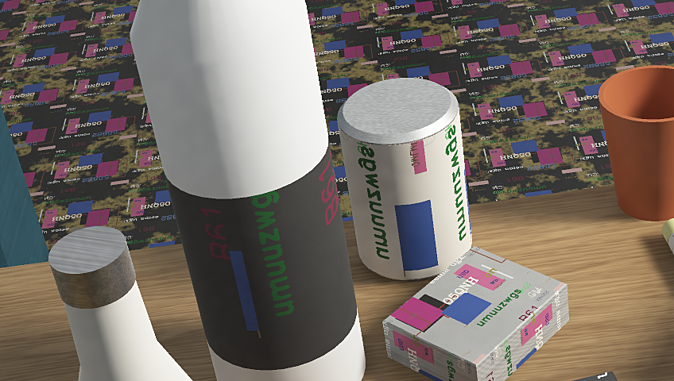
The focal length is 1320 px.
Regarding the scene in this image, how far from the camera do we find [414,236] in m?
0.807

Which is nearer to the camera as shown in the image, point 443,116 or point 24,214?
point 443,116

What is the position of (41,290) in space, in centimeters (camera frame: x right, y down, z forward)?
(-19.7, 6.7, 87.8)

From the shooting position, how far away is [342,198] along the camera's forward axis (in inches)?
87.84

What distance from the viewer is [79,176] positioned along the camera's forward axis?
7.892ft

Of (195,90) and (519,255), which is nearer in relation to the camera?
(195,90)

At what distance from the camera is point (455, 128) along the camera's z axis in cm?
78.8

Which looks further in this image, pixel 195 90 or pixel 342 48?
pixel 342 48

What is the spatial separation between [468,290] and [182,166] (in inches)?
8.05

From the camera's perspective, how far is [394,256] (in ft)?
2.686

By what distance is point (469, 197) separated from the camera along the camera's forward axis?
7.158 ft

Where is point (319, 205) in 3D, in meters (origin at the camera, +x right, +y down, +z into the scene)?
(-0.009, 0.008, 0.682)

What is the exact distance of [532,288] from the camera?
2.509 ft

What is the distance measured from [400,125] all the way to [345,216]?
141.1 cm

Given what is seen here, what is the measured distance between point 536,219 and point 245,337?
247 millimetres

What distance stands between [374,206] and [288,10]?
203mm

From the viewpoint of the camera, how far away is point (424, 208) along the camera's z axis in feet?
2.615
